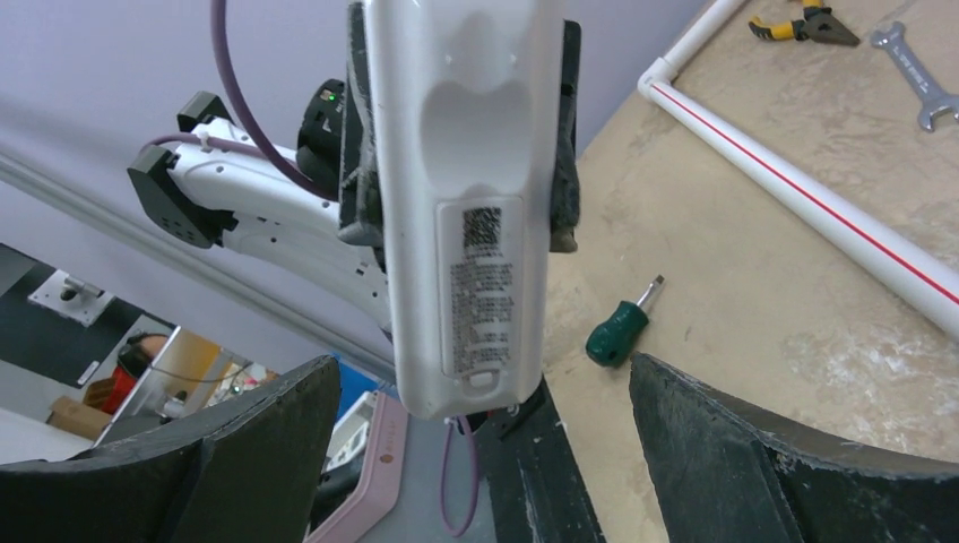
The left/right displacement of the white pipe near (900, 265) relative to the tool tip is 0.221 m right.
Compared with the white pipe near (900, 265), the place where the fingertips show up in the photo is lower.
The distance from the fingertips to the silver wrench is 0.382 m.
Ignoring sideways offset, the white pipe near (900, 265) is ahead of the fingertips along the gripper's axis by 0.099 m.
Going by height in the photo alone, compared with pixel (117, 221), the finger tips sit lower.
